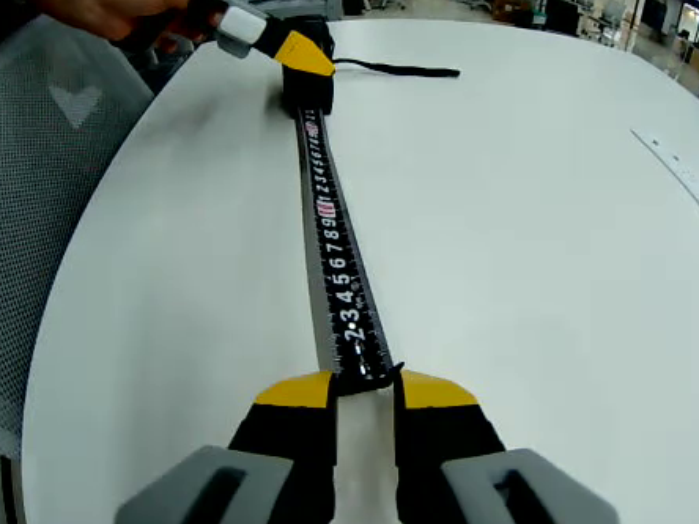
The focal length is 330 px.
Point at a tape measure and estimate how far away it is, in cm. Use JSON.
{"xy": [343, 310], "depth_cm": 14.1}
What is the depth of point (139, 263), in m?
0.173
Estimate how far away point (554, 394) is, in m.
0.123
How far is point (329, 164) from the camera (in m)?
0.227
